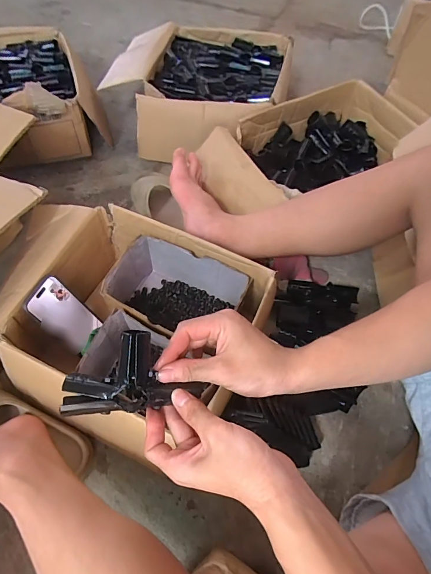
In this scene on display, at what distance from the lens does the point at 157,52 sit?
0.975 m

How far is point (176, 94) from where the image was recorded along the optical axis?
0.860m

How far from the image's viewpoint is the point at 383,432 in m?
0.551

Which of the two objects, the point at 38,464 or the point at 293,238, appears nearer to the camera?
the point at 38,464

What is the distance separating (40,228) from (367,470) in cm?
67.6

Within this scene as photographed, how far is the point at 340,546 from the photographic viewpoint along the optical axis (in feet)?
0.808

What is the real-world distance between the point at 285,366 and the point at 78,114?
768 mm

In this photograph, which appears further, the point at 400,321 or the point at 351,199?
the point at 351,199

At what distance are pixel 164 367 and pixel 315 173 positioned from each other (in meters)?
0.611

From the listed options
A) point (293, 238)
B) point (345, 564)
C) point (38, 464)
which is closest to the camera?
point (345, 564)

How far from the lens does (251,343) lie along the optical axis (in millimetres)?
322

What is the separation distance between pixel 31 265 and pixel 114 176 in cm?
39.6

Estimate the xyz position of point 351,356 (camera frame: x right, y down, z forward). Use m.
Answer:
(0.130, 0.069, 0.338)

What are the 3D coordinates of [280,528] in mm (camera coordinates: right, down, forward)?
(49, 183, 244)

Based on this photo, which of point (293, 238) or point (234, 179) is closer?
point (293, 238)

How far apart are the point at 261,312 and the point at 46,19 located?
1.464 meters

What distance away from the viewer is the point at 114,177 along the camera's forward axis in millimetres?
866

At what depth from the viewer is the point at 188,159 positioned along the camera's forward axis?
0.710 m

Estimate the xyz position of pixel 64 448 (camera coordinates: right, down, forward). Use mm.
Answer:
(-222, 239, 472)

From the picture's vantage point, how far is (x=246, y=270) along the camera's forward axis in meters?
0.574

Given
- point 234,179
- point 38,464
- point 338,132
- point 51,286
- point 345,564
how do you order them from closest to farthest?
point 345,564 → point 38,464 → point 51,286 → point 234,179 → point 338,132

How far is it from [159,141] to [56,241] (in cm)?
42.7

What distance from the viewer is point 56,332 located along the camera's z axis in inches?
20.25
